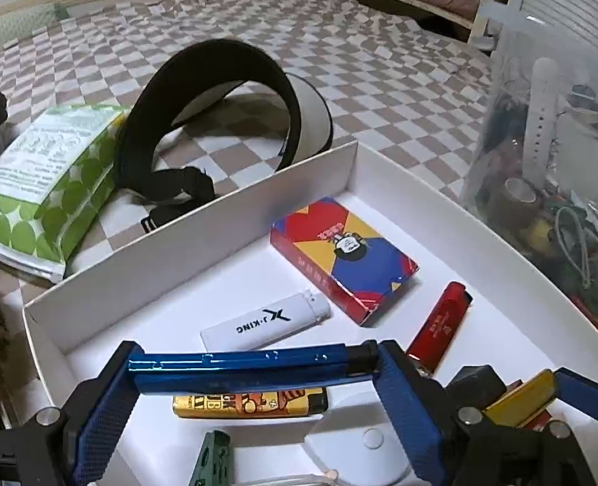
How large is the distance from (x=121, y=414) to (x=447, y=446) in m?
0.088

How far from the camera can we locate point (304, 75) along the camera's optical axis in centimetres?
46.9

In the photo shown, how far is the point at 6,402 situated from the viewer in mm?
122

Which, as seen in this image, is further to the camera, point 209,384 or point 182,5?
point 182,5

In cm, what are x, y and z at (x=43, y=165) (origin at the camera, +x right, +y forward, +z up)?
(-18.5, 19.8, 6.0)

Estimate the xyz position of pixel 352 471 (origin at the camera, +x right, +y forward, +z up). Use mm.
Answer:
(28, 134, -105)

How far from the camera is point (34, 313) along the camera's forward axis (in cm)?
13.2

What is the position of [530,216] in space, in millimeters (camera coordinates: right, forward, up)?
(183, 226, 22)

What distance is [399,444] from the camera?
144 mm

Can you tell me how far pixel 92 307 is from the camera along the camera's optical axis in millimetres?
162

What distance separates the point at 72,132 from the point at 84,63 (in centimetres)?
33.4

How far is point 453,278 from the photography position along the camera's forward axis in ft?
0.823

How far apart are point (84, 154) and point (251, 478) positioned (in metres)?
0.241

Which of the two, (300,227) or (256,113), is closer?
(300,227)

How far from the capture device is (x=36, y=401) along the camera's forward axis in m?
0.137

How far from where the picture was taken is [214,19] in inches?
25.12

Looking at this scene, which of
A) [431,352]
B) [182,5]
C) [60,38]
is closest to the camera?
[431,352]

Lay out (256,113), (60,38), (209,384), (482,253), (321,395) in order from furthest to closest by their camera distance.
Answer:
(60,38), (256,113), (482,253), (321,395), (209,384)

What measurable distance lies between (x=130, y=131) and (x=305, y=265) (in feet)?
0.604

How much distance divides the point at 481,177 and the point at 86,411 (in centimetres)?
27.9

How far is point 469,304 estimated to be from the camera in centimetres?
22.6

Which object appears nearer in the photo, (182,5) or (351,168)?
(351,168)

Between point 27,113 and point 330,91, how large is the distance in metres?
0.411
